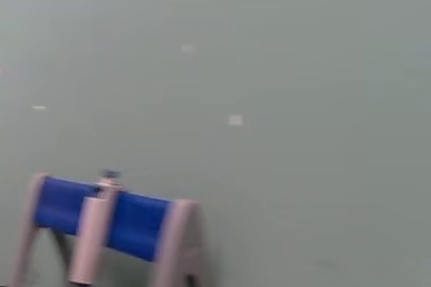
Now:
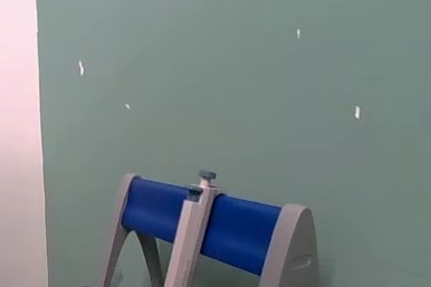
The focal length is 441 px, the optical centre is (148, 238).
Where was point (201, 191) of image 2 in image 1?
[105, 189]
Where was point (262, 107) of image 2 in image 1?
[161, 112]
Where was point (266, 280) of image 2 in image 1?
[162, 267]
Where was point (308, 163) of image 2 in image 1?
[200, 163]
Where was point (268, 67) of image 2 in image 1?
[164, 76]
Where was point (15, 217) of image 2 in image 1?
out of view
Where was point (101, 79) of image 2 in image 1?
[12, 80]
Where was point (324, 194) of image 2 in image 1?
[213, 191]
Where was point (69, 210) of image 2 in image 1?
out of view
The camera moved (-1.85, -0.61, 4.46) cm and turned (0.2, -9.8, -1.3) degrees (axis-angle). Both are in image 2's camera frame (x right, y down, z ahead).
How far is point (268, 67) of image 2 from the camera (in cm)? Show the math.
Match in image 1: (164, 76)
Lens distortion: small
Corrected for the turn = (164, 76) rotated by (-0.2, 9.8, 1.3) degrees = (244, 76)
Shift in x = 244 - 268 = -24 px
Pixels from centre = 244 - 148 = 96 px
Depth = (focal length · move right - pixels from centre · move ahead) / shift = (441 · (-1.85) - 96 · 4.46) / (-24) = (-815.85 - 428.16) / (-24) = -1244.01 / (-24) = 51.8 cm
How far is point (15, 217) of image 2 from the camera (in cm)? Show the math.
Match in image 1: out of view, so can't triangulate
Depth ≈ 109.6 cm
